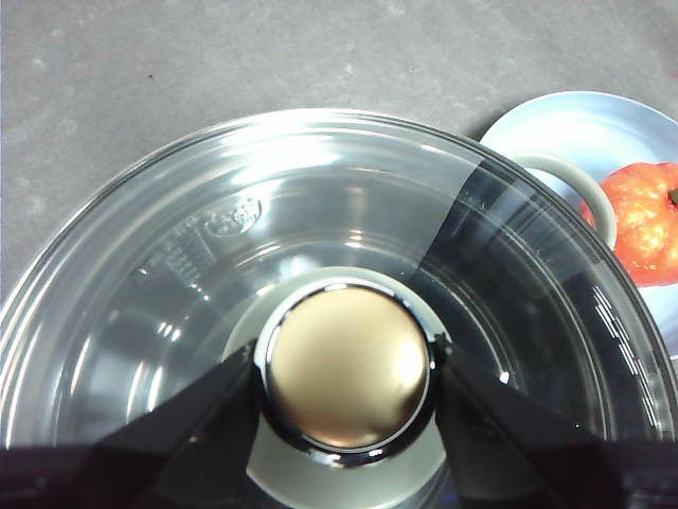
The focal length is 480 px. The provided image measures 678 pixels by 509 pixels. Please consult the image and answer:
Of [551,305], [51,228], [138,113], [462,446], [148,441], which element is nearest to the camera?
[148,441]

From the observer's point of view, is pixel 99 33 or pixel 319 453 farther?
pixel 99 33

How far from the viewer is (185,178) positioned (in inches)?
7.93

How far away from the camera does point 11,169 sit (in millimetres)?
352

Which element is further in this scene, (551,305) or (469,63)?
(469,63)

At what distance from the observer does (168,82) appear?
0.384m

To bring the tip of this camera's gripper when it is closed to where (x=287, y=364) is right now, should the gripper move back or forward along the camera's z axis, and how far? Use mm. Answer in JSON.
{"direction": "back", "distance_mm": 25}

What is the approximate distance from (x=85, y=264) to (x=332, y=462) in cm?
13.6

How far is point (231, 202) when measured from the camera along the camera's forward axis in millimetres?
210

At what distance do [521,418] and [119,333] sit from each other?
6.68 inches

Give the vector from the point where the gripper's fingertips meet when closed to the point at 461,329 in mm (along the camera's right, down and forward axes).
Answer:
(49, 5, 72)

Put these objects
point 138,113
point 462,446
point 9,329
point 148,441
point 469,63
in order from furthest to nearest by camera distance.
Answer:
point 469,63 → point 138,113 → point 9,329 → point 462,446 → point 148,441

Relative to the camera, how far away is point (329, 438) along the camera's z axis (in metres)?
0.104

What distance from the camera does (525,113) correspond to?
371mm

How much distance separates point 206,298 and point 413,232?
0.320 feet

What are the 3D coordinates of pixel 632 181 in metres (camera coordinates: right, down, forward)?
(0.179, -0.046, 0.303)

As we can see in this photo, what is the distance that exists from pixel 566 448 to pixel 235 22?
1.400 ft

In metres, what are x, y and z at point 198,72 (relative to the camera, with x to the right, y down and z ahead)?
(-0.119, -0.147, 0.388)

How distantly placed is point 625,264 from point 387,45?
25.4 centimetres

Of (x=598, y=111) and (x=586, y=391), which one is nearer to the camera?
(x=586, y=391)

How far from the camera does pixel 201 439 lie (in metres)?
0.085

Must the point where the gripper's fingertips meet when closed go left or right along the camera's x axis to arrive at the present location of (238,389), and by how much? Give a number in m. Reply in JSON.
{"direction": "left", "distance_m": 0.023}

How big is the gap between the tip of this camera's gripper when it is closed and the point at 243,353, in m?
0.030

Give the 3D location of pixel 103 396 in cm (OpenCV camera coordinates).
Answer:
(-9.8, 5.7, 19.5)

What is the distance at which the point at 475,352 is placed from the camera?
0.663 ft

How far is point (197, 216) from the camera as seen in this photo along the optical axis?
20.7cm

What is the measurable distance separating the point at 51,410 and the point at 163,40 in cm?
32.3
